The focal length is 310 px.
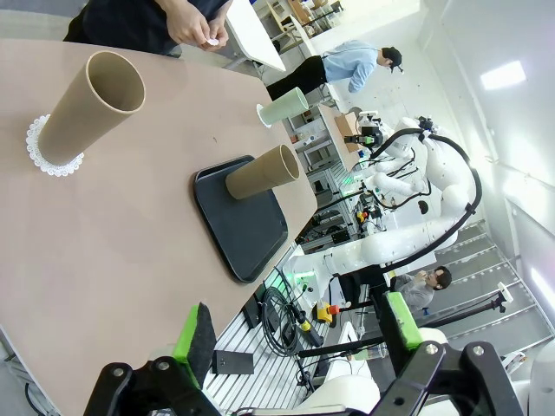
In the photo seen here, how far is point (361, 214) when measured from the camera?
9.022 feet

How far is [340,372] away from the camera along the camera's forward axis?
1112mm

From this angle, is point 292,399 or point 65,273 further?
point 292,399

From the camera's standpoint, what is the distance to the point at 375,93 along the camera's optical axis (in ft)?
14.863

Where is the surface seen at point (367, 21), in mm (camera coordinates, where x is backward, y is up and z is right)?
(-3663, 2619, 1249)

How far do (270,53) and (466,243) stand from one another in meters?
4.714

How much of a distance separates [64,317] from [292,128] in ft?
11.331

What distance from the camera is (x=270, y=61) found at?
1.533 metres

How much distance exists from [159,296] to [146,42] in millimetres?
630

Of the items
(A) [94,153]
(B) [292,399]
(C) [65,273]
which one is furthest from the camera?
(B) [292,399]

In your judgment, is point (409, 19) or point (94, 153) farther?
point (409, 19)

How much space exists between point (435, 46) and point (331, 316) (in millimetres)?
4528

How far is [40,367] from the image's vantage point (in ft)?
0.811

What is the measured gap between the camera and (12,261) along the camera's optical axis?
26.3cm

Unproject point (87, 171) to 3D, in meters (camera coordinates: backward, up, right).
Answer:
(-0.402, 0.059, -0.279)

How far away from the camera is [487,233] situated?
4.507 m

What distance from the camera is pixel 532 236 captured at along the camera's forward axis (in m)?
3.060

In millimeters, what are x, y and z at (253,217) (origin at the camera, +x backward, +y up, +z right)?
(-789, -15, -58)

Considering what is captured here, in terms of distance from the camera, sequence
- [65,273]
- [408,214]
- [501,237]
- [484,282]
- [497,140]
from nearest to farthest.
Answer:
[65,273], [408,214], [497,140], [484,282], [501,237]

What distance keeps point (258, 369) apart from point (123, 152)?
679 millimetres

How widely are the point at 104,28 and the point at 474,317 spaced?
13.931 ft

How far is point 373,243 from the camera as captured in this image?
1.069 meters
